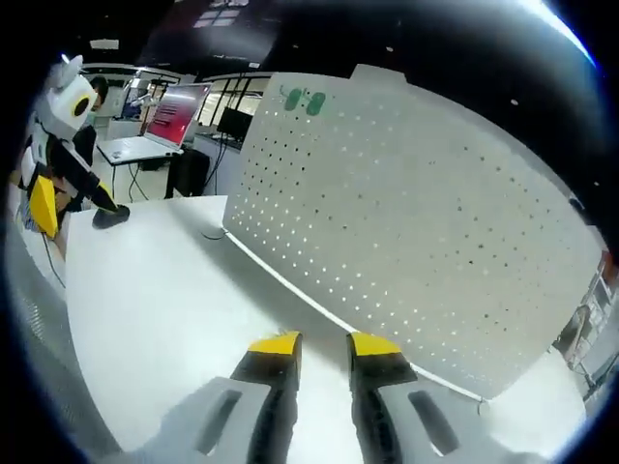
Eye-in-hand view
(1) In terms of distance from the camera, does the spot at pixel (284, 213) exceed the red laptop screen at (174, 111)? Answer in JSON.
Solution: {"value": false}
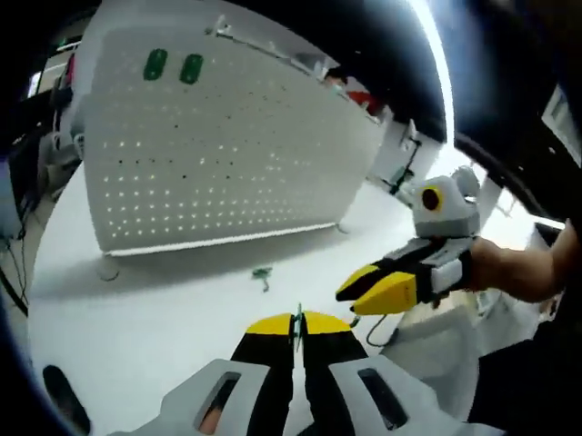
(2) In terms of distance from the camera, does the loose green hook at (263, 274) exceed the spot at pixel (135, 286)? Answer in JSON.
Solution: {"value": true}
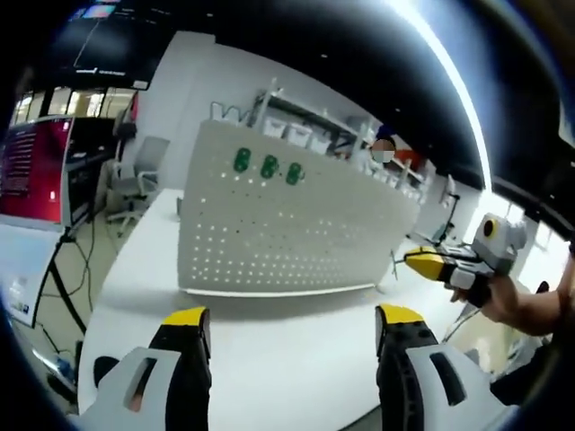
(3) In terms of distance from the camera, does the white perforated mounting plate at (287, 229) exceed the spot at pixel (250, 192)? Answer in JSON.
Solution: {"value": true}
